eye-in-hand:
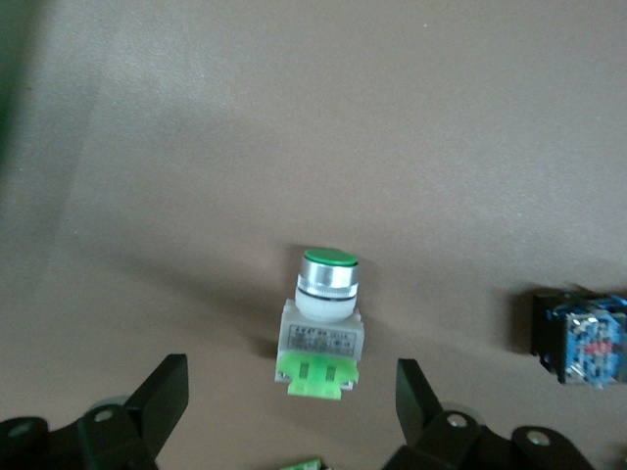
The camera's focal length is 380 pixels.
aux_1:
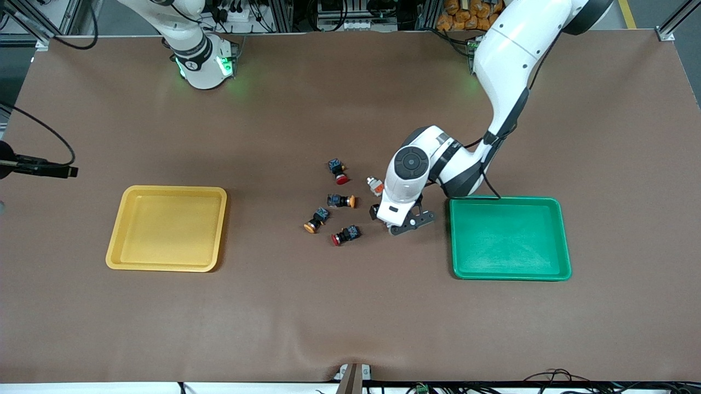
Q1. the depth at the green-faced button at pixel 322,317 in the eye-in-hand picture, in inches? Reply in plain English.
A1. About 6.4 inches from the camera.

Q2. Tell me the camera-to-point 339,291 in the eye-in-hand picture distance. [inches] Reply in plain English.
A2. I'd say 6.3 inches.

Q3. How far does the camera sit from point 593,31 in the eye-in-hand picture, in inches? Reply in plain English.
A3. Estimated at 6.5 inches.

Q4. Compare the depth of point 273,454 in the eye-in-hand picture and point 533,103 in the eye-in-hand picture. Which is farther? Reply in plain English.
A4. Point 273,454 in the eye-in-hand picture is further away.

